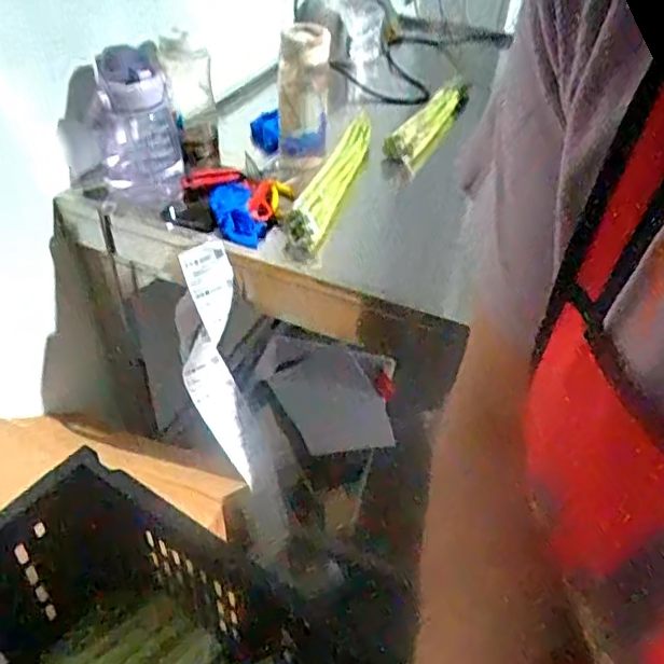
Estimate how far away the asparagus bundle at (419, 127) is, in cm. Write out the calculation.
Edge pixels: (457, 79), (395, 163)
Real size ~ 18.8 cm
Size in pixels = sqrt((457 - 395)**2 + (163 - 79)**2) = 104 px
Focal length ~ 650 px
Depth = focal length * real size / size in pixels = 650 * 18.8 / 104 = 117.5 cm
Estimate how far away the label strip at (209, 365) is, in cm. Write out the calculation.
Edge pixels: (216, 239), (237, 470)
Real size ~ 30.6 cm
Size in pixels = sqrt((237 - 216)**2 + (470 - 239)**2) = 232 px
Depth = focal length * real size / size in pixels = 650 * 30.6 / 232 = 85.7 cm
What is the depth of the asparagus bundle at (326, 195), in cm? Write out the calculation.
Edge pixels: (364, 111), (290, 254)
Real size ~ 23.8 cm
Size in pixels = sqrt((364 - 290)**2 + (254 - 111)**2) = 161 px
Depth = focal length * real size / size in pixels = 650 * 23.8 / 161 = 96.1 cm
